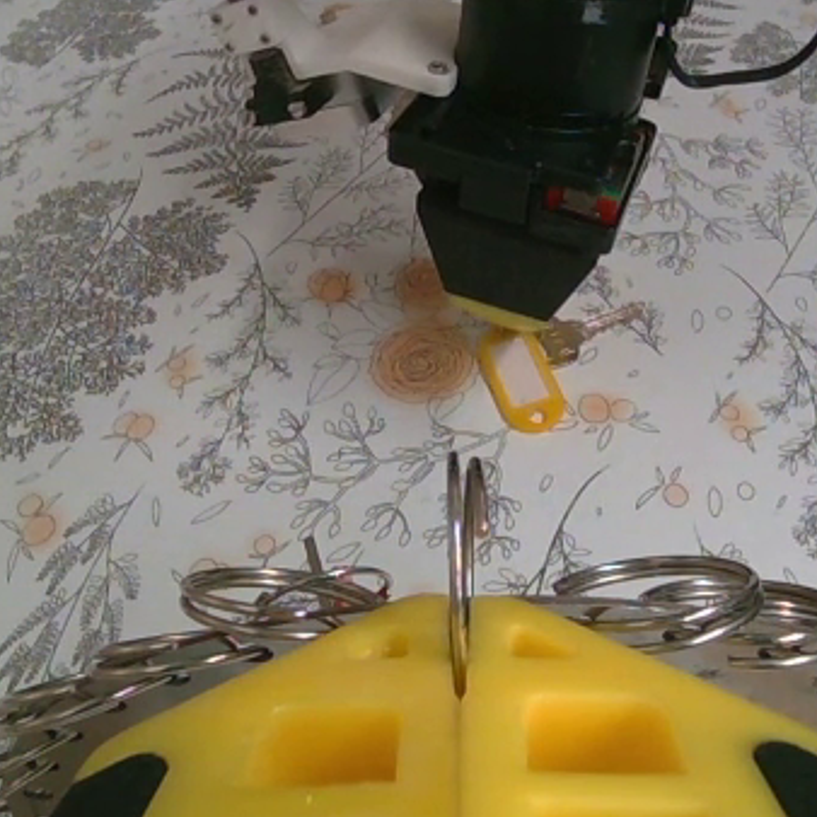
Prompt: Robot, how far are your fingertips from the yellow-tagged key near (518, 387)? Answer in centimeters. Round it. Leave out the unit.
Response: 24

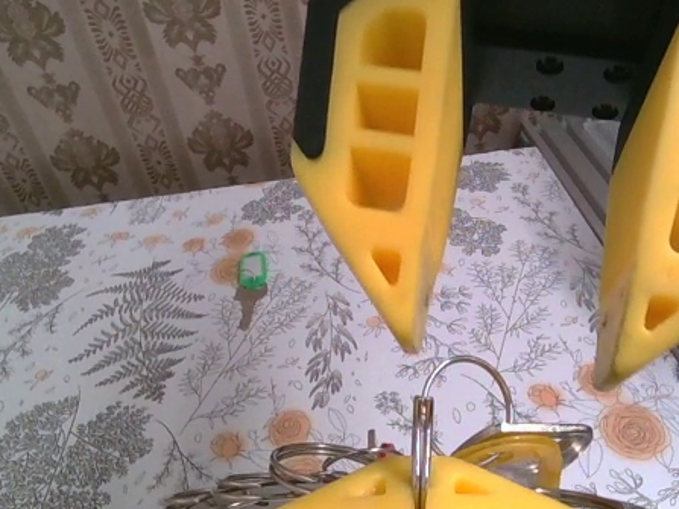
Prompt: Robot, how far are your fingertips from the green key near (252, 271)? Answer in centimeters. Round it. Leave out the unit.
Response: 42

